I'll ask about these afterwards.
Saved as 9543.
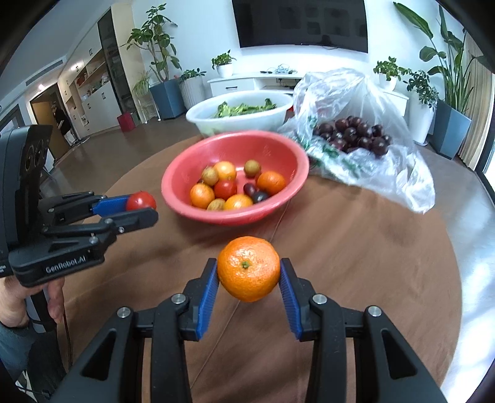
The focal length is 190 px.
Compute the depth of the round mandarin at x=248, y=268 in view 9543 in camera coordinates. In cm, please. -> 10.2 centimetres.
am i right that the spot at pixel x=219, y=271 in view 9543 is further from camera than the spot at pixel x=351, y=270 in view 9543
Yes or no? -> No.
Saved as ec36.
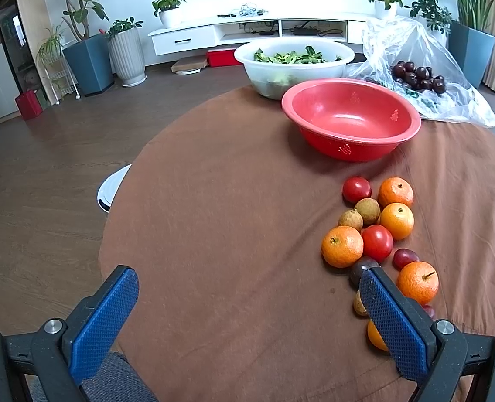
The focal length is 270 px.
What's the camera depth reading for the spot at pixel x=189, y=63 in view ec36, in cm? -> 200.4 centimetres.
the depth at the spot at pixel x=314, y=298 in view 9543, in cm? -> 7.6 centimetres.
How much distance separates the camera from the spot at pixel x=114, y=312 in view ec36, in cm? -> 8.5 centimetres.
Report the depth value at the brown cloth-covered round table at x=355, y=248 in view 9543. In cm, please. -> 19.7 centimetres.
